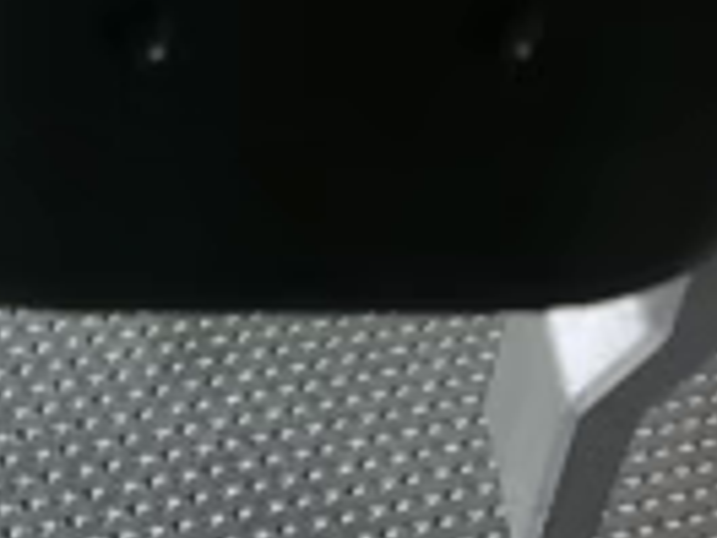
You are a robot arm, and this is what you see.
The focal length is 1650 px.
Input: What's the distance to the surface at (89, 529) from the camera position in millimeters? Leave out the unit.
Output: 657
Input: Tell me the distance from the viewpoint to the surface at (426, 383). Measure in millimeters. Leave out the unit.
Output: 798
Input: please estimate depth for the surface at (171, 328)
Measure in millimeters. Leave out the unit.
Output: 785
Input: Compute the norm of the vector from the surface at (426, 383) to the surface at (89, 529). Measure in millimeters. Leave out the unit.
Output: 205
